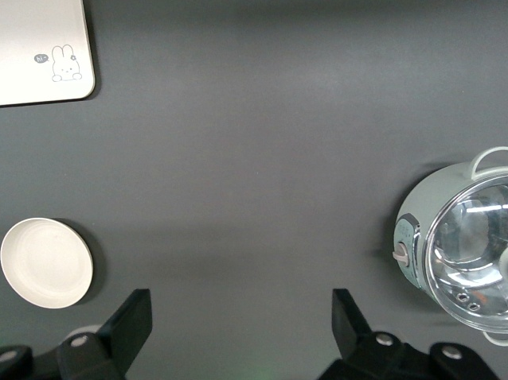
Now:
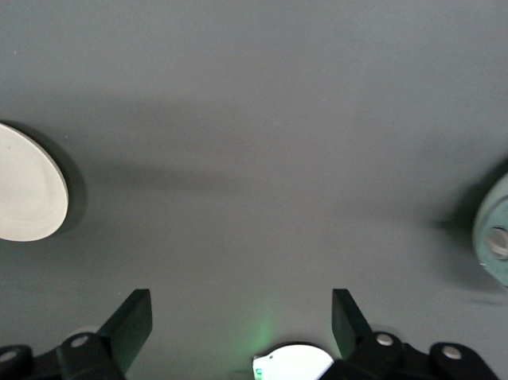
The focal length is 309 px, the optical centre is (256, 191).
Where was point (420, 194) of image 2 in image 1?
[349, 229]
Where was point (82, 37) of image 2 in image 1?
[103, 158]
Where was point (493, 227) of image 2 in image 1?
[397, 243]
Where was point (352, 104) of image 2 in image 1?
[277, 172]
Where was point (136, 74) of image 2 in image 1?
[135, 174]
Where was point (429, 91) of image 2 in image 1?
[326, 155]
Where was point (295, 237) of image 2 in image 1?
[262, 279]
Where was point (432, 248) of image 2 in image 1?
[377, 275]
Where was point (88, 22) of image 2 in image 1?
[106, 149]
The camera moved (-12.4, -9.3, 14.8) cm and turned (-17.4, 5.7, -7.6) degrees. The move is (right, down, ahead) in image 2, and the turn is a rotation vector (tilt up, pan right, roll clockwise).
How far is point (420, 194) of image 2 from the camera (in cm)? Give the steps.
Same point in image 1: (349, 229)
Lens distortion: small
Corrected for the turn = (349, 229) rotated by (17.4, -5.7, 7.6) degrees = (317, 145)
Parallax in x = 317 − 420 = -103 px
Pixels from centre = 317 − 256 = 61 px
Depth = (focal length × move right − pixels from centre × move ahead) ÷ parallax = (309 × (-12.4) − 61 × 14.8) ÷ (-103) = (-3831.6 − 902.8) ÷ (-103) = -4734.4 ÷ (-103) = 46.0 cm
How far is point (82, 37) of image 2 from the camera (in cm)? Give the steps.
Same point in image 1: (103, 158)
Lens distortion: small
Corrected for the turn = (103, 158) rotated by (17.4, -5.7, 7.6) degrees = (58, 25)
Parallax in x = 58 − 82 = -24 px
Pixels from centre = 58 − 256 = -198 px
Depth = (focal length × move right − pixels from centre × move ahead) ÷ parallax = (309 × (-12.4) − (-198) × 14.8) ÷ (-24) = (-3831.6 − (-2930.4)) ÷ (-24) = -901.2 ÷ (-24) = 37.6 cm
